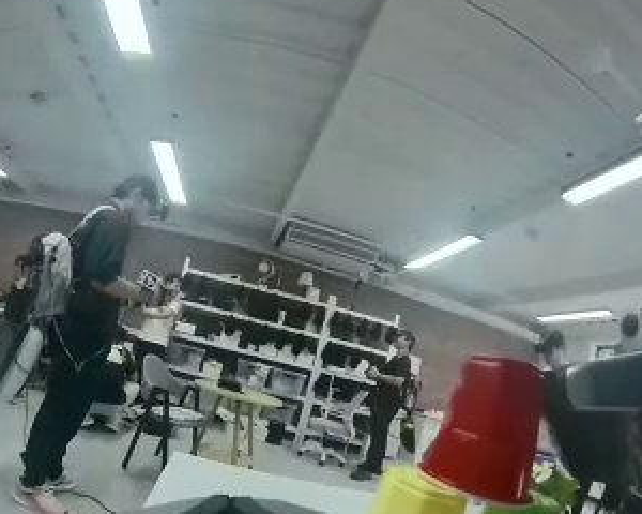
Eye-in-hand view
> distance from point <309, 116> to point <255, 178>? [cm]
~121.7 cm
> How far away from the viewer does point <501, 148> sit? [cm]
Depth: 258.6 cm.
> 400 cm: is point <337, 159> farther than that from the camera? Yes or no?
no
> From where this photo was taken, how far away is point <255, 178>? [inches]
145.3 in or so.
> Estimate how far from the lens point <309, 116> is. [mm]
That's 2686 mm.
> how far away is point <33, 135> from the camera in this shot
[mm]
2869 mm.
